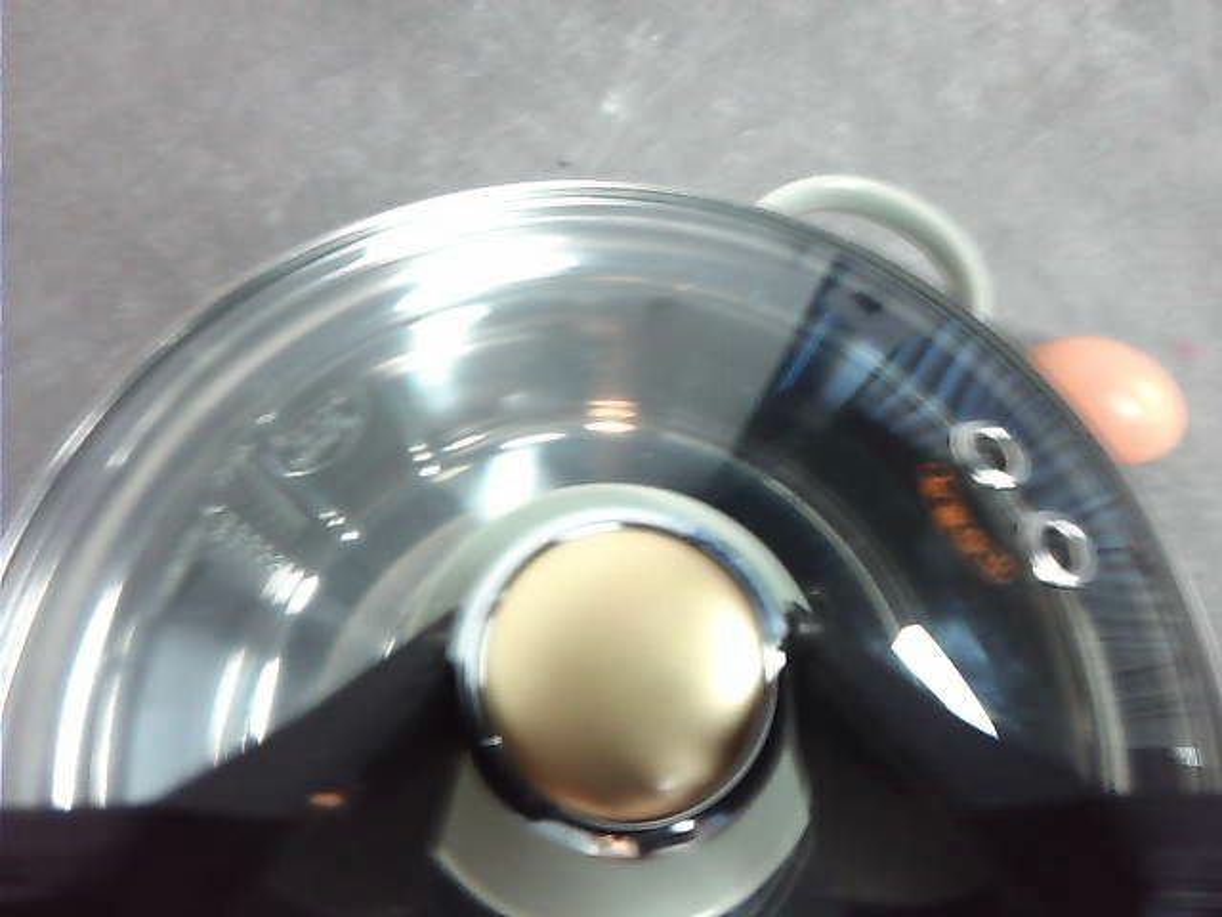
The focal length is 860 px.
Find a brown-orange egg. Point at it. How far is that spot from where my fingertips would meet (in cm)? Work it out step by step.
Where the fingertips would meet: at (624, 634), depth ≈ 13.3 cm
Brown-orange egg: at (1114, 383), depth ≈ 31.9 cm
Ahead = object depth − fingertip depth = 31.9 − 13.3 = 18.6 cm
Right of the fingertips ≈ 17.9 cm
Down from the fingertips ≈ -5.5 cm
Total distance = √(ahead² + right² + down²) = √(18.6² + 17.9² + (-5.5)²) = 26.4 cm
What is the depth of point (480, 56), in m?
0.400
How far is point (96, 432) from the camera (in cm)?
18.2
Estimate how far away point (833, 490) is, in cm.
23.4
